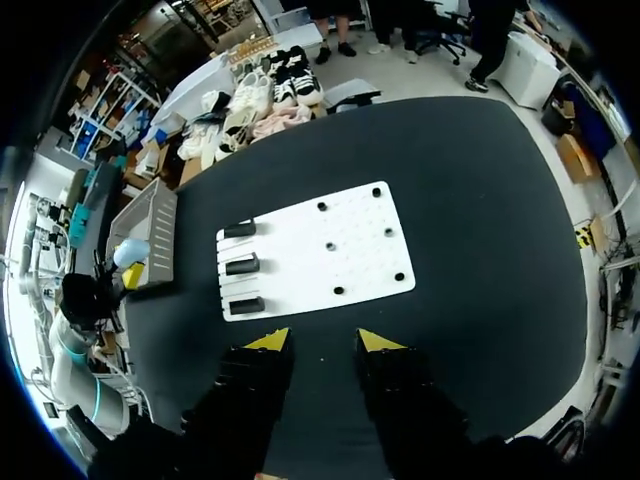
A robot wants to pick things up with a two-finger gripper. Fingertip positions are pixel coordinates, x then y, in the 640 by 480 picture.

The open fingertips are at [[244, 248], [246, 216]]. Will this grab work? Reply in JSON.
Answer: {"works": true}

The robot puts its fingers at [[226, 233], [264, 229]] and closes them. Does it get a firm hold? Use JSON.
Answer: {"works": true}

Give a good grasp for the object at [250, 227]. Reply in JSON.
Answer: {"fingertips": [[244, 220], [244, 244]]}

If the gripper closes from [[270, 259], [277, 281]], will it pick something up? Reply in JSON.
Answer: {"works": false, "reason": "finger_hits_object"}

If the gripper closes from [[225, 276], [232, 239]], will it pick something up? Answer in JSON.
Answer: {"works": false, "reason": "slips"}

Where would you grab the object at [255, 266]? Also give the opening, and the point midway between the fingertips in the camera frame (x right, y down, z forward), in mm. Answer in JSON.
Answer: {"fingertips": [[248, 254], [251, 280]], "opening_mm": 40, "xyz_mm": [-115, 25, 309]}

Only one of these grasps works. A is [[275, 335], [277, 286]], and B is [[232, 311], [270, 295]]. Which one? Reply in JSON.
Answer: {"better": "B", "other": "misses"}

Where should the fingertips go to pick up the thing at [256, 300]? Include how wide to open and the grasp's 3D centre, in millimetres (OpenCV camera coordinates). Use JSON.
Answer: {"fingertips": [[248, 292], [253, 319]], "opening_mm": 41, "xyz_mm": [-110, 83, 297]}

